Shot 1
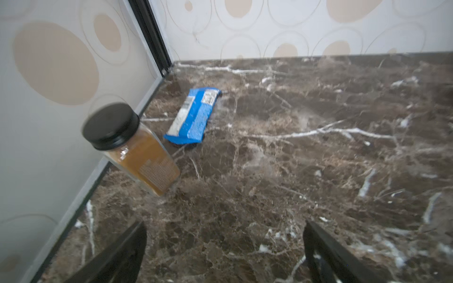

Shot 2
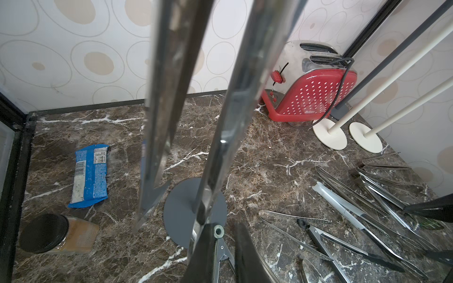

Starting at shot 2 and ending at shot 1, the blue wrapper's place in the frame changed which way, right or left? right
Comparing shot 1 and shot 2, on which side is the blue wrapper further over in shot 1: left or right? right
